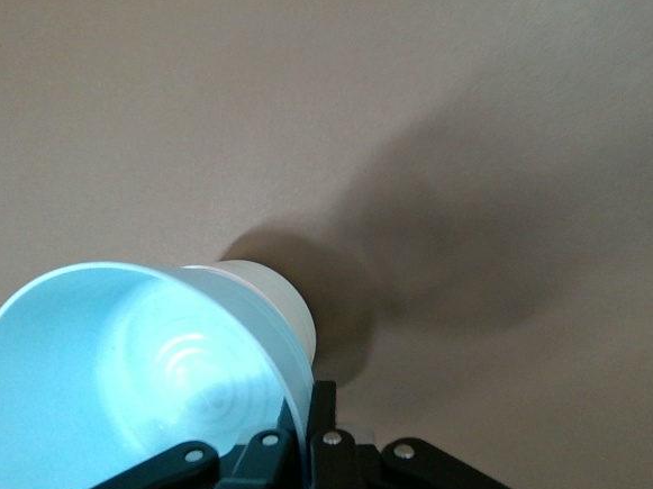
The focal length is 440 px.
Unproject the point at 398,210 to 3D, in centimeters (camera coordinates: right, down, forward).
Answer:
(3.9, -1.8, 23.5)

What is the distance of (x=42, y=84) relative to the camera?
29.8 cm

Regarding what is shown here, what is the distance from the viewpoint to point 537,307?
221mm

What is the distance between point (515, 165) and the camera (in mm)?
208

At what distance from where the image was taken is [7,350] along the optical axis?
0.147 m

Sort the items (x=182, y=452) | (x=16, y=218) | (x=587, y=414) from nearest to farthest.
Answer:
(x=182, y=452)
(x=587, y=414)
(x=16, y=218)

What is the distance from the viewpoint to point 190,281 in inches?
5.31

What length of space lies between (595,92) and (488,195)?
0.064 meters

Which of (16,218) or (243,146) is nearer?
(243,146)

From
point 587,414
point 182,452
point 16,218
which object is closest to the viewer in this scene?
point 182,452

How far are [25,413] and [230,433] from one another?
7.5 cm

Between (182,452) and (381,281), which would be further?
(381,281)

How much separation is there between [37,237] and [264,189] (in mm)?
206

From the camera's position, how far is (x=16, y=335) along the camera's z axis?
0.146m

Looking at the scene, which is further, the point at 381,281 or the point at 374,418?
the point at 374,418

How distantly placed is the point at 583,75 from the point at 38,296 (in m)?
0.231

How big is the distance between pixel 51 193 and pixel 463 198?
29.1cm

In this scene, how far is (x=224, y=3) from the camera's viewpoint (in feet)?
0.783

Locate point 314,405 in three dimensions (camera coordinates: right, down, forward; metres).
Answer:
(-0.004, 0.052, 0.141)

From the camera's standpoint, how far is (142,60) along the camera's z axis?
26.3 centimetres

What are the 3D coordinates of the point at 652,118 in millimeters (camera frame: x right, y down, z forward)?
(142, -55, 183)

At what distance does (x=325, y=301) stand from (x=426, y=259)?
67 millimetres

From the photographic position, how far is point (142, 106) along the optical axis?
272 millimetres
